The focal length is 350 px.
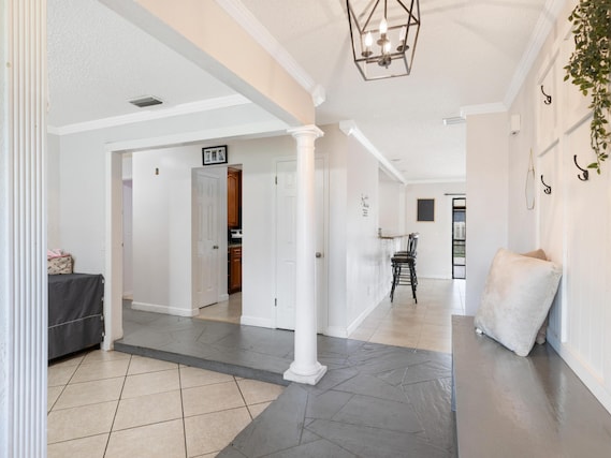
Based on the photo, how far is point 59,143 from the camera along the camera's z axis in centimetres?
393

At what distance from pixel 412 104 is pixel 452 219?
223 inches

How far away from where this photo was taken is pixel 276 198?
399cm

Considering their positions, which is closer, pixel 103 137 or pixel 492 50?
pixel 492 50

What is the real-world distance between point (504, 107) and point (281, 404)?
2975 mm

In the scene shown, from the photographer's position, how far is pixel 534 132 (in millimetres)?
2188

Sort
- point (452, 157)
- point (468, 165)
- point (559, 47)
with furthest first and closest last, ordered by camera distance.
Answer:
point (452, 157) → point (468, 165) → point (559, 47)

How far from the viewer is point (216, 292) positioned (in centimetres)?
518

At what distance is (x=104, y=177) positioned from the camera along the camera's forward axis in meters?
3.64

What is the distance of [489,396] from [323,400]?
4.45 ft

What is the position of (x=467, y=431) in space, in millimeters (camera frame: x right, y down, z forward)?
(511, 640, 1106)

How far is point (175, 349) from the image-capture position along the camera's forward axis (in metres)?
3.32

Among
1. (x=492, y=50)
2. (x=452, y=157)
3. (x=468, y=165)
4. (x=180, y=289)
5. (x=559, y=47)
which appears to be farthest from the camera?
(x=452, y=157)

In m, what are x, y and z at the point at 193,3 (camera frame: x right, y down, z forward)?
(-0.49, -0.98, 1.53)

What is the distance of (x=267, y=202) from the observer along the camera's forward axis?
159 inches

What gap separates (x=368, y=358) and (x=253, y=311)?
154 cm

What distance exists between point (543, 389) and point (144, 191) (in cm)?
485

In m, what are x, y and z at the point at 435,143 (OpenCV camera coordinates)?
(1.70, -1.13, 4.60)

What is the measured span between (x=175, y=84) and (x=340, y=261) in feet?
7.50

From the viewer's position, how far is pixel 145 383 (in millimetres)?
2828

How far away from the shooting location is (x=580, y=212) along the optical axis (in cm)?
143

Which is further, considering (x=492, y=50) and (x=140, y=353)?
(x=140, y=353)

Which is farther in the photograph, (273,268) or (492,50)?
(273,268)
